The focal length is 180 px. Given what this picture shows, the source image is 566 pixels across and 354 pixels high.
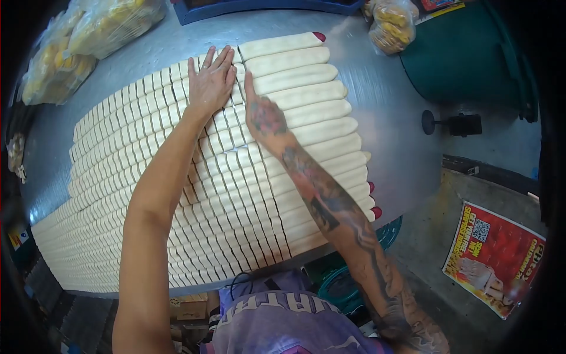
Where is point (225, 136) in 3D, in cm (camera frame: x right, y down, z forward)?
(-11.8, -10.4, 41.1)

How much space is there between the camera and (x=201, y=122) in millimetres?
328

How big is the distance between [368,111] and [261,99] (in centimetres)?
36.7

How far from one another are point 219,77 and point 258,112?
125mm

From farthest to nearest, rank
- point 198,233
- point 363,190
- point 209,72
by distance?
point 363,190 → point 198,233 → point 209,72

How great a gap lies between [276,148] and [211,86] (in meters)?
0.197

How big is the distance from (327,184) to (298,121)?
21.7 cm

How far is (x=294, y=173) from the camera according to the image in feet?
1.066

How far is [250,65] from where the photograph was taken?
0.383 meters

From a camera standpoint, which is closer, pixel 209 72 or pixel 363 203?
pixel 209 72

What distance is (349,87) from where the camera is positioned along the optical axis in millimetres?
467

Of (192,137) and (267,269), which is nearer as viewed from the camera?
(192,137)

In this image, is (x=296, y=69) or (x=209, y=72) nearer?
(x=209, y=72)

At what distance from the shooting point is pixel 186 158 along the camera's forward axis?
0.300 meters

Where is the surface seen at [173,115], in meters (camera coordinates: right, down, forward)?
(-0.242, -0.154, 0.364)

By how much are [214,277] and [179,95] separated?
53.2 centimetres

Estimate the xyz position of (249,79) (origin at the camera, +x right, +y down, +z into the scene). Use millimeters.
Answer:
(-58, -227, 361)

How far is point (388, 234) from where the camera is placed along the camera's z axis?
104.8 centimetres

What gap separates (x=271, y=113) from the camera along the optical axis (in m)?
0.348

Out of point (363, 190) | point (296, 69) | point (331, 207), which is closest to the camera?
point (331, 207)

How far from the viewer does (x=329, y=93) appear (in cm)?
43.6

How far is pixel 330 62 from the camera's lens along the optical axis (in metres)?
0.438

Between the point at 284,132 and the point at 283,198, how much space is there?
20.4 centimetres
